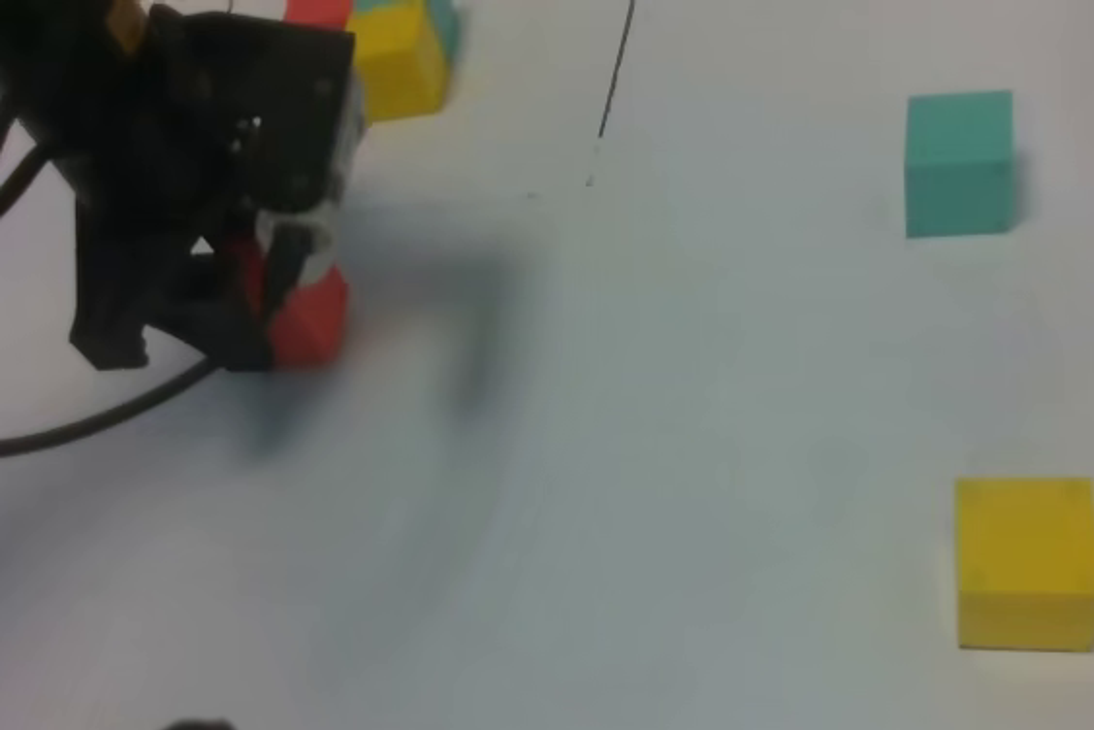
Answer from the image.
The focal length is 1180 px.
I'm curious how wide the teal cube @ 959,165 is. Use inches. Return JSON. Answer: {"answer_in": 1.5}
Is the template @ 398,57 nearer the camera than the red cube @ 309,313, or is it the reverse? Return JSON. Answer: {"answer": "red cube"}
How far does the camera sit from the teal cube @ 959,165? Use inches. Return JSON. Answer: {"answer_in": 17.1}
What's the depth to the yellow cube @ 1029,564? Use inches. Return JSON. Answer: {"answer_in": 13.2}
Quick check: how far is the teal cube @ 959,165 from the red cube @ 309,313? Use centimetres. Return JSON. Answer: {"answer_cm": 25.0}
